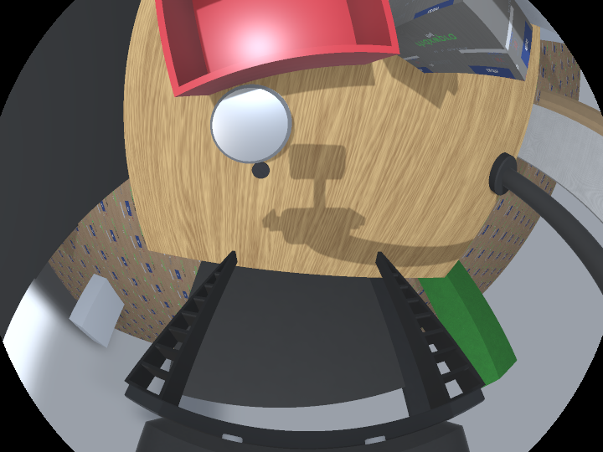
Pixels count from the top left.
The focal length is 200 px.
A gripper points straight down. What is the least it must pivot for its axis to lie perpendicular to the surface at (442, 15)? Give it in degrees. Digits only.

90

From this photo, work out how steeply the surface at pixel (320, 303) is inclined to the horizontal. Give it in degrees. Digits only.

90

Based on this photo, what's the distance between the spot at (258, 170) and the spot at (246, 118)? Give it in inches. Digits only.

3

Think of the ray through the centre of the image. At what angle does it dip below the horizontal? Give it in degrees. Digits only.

54

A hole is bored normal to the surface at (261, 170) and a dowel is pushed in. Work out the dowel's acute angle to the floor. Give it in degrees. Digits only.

90

